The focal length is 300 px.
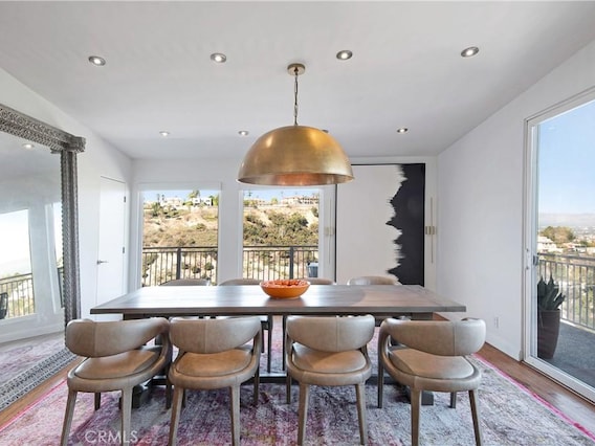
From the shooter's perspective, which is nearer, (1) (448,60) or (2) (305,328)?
(2) (305,328)

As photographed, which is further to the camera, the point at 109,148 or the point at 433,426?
the point at 109,148

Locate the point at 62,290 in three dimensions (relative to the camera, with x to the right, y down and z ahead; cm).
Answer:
(-237, 68, 294)

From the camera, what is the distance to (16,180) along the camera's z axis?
7.95 feet

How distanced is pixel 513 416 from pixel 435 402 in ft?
1.63

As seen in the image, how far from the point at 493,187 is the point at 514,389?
6.85 feet

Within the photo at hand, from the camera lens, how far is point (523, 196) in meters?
3.08

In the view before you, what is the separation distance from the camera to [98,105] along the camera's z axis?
9.93 feet

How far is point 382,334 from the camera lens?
6.76ft

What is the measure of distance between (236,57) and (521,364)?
12.5ft

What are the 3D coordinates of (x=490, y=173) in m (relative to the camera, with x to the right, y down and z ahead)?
(2.24, -0.58, 3.62)

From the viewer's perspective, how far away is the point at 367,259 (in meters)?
5.03

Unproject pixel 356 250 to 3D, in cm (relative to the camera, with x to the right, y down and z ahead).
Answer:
(97, 46, 503)

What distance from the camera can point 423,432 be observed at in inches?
78.5

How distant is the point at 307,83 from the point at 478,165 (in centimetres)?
254

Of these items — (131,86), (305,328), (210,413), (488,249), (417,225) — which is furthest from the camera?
(417,225)

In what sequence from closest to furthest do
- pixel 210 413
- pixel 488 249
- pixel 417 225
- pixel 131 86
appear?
pixel 210 413
pixel 131 86
pixel 488 249
pixel 417 225

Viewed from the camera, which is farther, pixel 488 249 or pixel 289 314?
pixel 488 249

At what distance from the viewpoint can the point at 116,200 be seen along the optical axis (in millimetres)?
4384

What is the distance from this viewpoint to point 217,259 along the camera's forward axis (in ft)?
16.3

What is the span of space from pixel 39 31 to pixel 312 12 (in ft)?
5.92

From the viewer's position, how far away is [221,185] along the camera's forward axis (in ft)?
16.4

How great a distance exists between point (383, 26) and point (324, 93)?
95cm
